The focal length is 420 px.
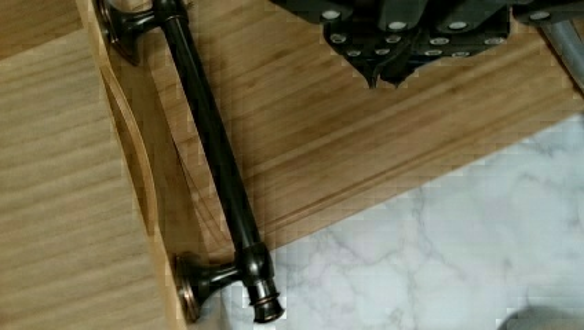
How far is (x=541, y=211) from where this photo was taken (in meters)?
0.393

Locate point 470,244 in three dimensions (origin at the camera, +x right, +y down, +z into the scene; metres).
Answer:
(0.159, 0.077, 0.394)

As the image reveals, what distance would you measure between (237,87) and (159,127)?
0.279 ft

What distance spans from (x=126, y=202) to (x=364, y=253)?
236mm

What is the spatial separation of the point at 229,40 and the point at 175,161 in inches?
5.25

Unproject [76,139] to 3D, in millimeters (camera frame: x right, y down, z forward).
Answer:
(-221, -21, 425)

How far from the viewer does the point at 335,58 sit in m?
0.417

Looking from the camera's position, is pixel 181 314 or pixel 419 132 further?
pixel 419 132

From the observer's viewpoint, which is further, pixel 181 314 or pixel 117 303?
pixel 117 303

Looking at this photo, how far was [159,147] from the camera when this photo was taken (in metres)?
0.372

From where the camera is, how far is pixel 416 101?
404 mm

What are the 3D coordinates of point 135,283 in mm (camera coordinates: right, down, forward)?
(-155, 118, 406)

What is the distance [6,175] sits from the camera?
427mm

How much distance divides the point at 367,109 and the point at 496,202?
0.148 metres

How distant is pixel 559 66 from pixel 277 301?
0.335m

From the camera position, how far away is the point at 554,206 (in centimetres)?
39.2

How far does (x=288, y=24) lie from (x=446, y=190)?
22.4 centimetres

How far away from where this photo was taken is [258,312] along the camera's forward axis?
1.053 ft

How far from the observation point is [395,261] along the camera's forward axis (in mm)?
398

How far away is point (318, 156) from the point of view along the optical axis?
1.330 ft
